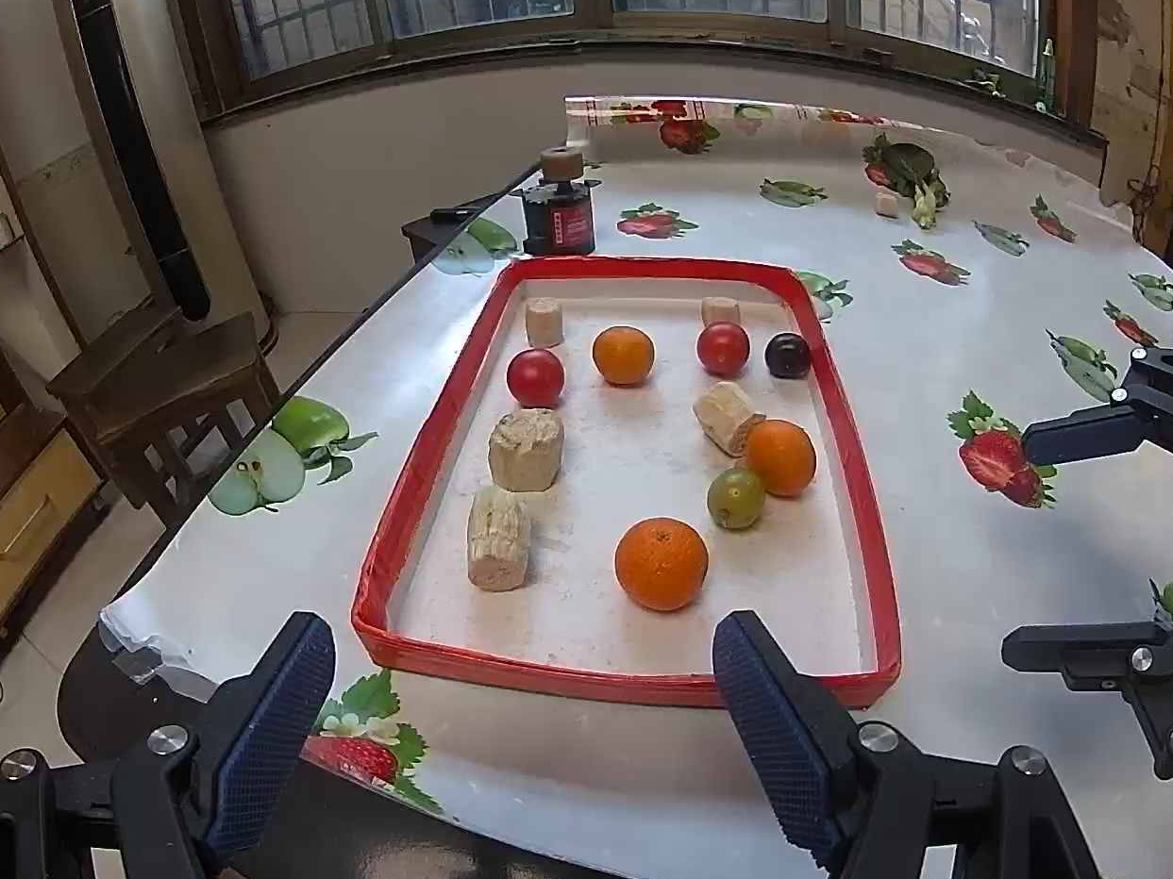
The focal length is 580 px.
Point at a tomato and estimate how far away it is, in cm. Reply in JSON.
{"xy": [538, 378], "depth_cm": 30.9}
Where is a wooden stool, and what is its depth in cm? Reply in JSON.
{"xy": [186, 383], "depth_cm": 97.3}
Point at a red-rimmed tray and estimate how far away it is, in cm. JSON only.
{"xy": [815, 570], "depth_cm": 22.5}
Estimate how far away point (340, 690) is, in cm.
21.3
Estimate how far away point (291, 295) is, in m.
2.070
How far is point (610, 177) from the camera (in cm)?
60.8
